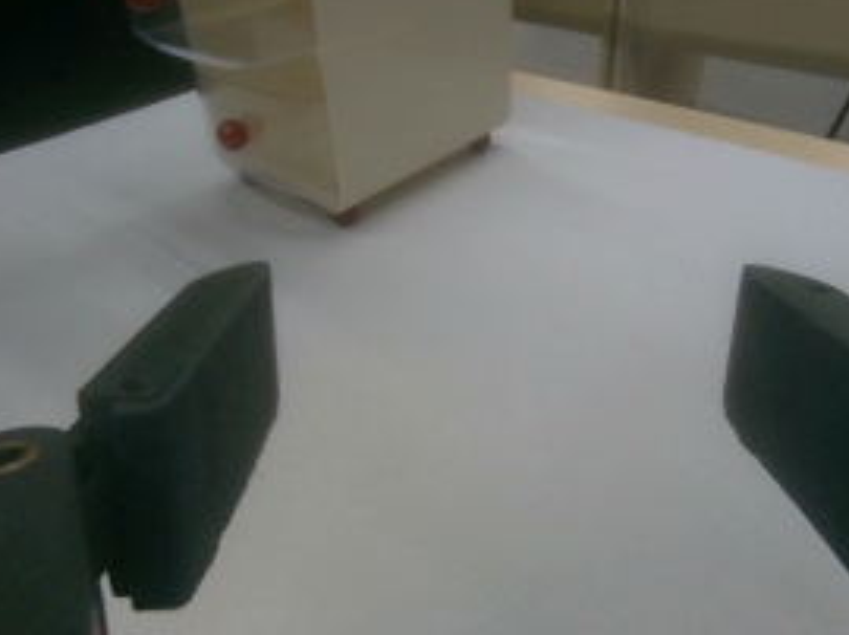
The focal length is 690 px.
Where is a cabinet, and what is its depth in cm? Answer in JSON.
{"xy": [388, 23], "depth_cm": 35.4}
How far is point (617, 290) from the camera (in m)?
0.335
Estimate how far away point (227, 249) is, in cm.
38.2
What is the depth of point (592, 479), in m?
0.243
